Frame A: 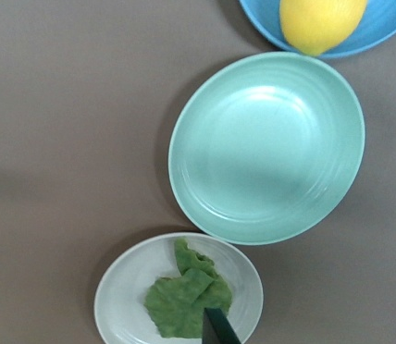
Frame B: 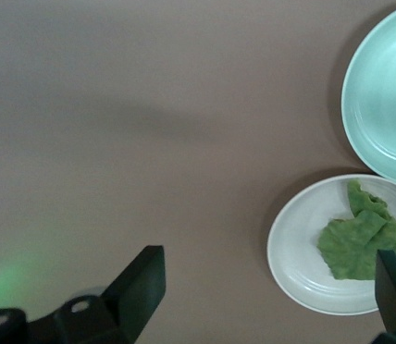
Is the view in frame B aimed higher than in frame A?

no

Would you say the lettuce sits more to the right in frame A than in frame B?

no

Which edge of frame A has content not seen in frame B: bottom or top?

top

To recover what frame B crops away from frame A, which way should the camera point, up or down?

up

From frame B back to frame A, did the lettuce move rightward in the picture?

no

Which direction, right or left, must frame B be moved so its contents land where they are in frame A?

left

